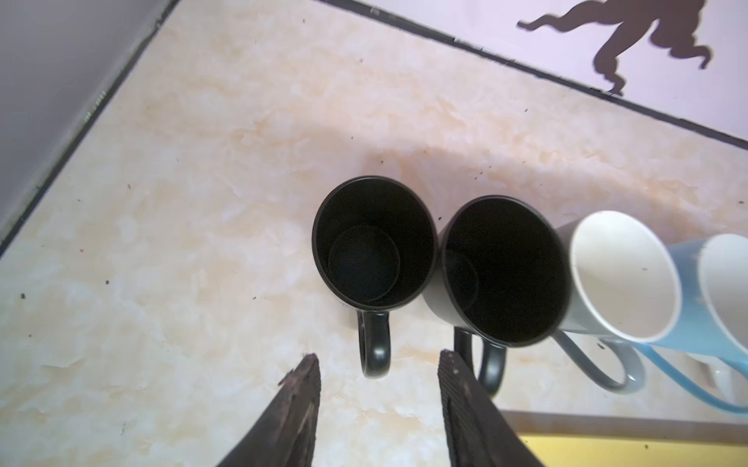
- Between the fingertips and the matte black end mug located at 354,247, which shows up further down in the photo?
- The fingertips are further down in the photo.
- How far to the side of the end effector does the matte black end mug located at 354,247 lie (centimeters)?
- Maybe 2.1cm to the left.
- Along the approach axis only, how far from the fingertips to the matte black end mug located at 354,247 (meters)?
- 0.149m or so.
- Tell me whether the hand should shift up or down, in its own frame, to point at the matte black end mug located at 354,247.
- Shift down.
